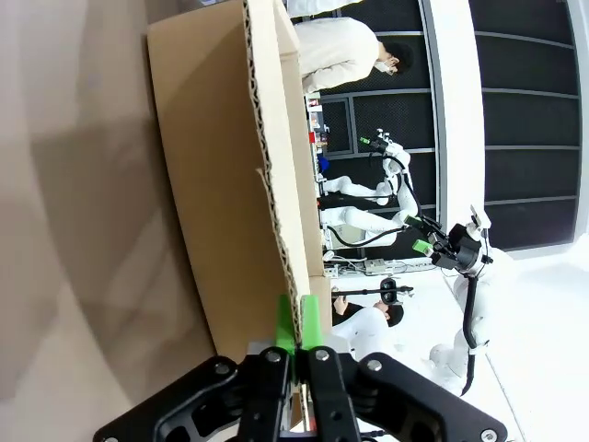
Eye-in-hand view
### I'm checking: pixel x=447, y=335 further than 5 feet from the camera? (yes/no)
Yes

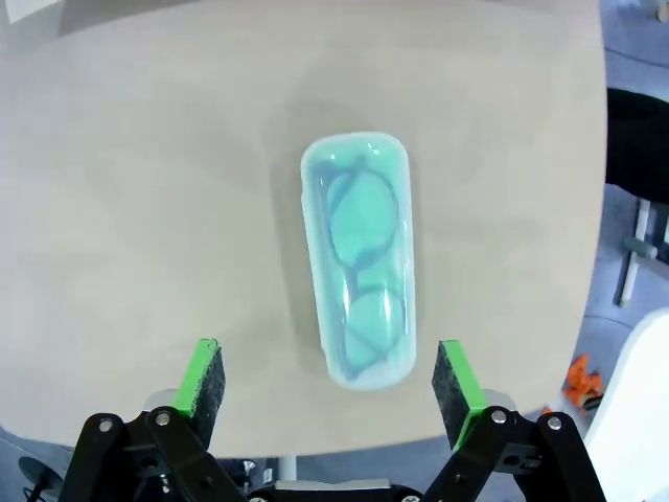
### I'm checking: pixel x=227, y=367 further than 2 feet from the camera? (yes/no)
No

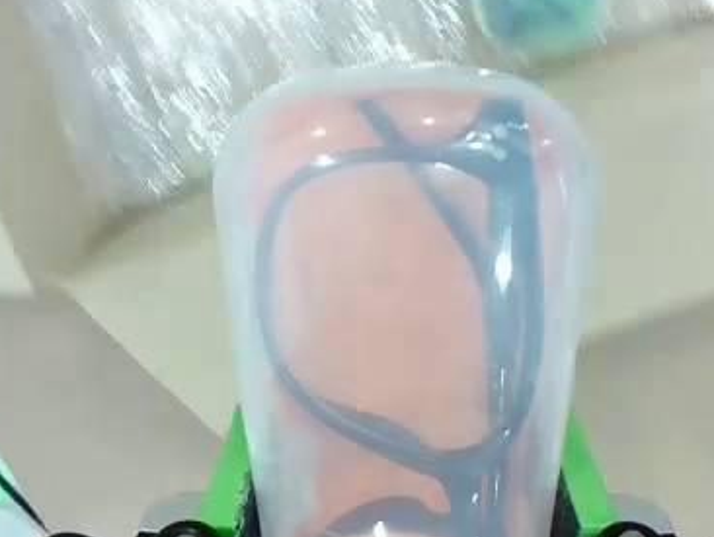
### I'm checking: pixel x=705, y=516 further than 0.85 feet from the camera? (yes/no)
Yes

